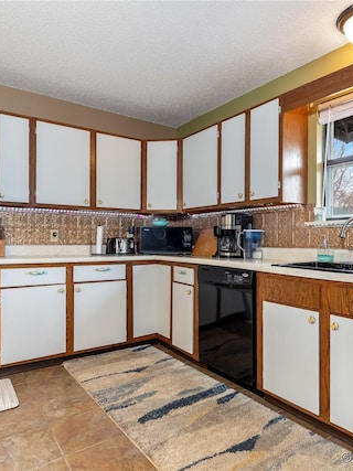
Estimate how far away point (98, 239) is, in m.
3.528
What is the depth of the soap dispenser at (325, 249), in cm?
248.4
